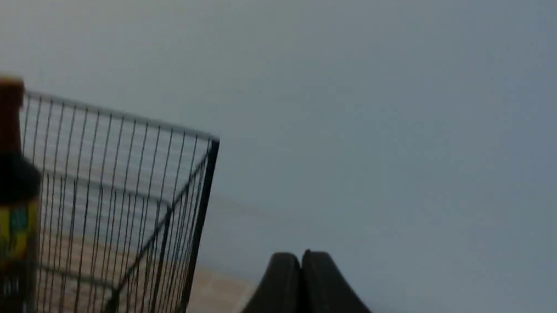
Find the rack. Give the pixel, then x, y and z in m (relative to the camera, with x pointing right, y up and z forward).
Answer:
(142, 200), at (-0.185, -0.061, 0.684)

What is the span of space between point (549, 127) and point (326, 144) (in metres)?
0.252

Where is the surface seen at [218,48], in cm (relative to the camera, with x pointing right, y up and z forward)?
(-7.3, 13.3, 61.4)

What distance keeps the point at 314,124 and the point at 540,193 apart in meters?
0.275

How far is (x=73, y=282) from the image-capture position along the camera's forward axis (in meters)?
0.649

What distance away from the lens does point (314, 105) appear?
60.8 centimetres

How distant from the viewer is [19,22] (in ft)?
2.175

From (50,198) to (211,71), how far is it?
30.3cm

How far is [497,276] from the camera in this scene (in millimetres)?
615

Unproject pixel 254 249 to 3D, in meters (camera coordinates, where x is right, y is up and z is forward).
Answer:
(-0.032, -0.129, 0.684)

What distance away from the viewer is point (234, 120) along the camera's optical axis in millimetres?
634

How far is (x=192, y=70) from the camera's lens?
628mm

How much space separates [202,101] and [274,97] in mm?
95

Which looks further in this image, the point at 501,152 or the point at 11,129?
the point at 501,152

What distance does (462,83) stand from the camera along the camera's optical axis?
0.567 meters

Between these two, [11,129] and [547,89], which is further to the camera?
[547,89]

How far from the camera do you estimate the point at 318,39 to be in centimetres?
58.8
